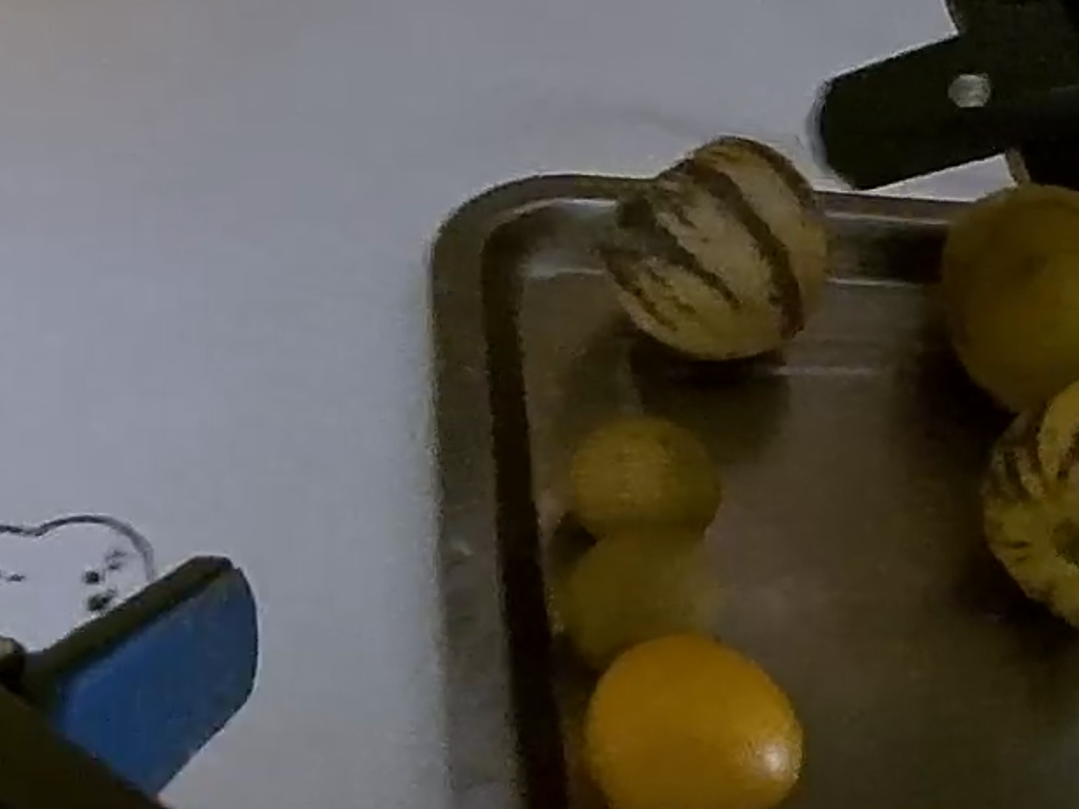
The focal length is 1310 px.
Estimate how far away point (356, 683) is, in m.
0.214
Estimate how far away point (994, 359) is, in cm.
28.3
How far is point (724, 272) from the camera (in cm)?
27.1
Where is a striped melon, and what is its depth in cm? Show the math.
Pixel: (715, 244)
Endpoints: (629, 321), (819, 199)
Apparent size = √((819 - 629)² + (321 - 199)²) = 226 px
Real size ≈ 4.9 cm
Distance from the camera = focal length × real size / apparent size = 1310 × 4.9 / 226 = 28.4 cm
